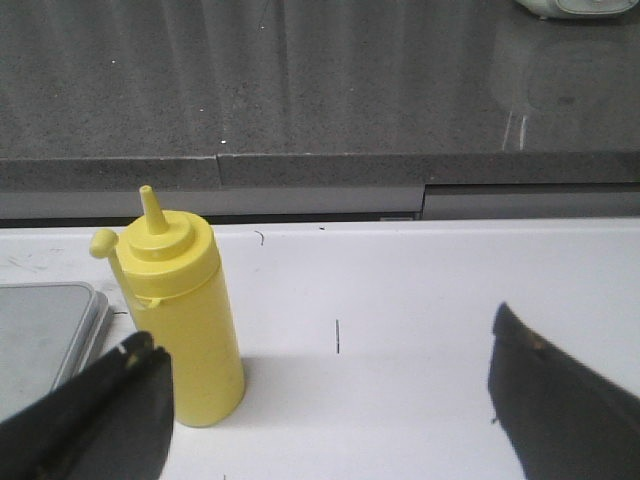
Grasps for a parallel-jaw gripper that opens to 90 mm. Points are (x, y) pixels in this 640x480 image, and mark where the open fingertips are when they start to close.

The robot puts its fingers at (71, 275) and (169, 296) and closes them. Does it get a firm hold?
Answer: Yes

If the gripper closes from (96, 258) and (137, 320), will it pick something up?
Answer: Yes

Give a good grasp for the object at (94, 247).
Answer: [[88, 283], [151, 287]]

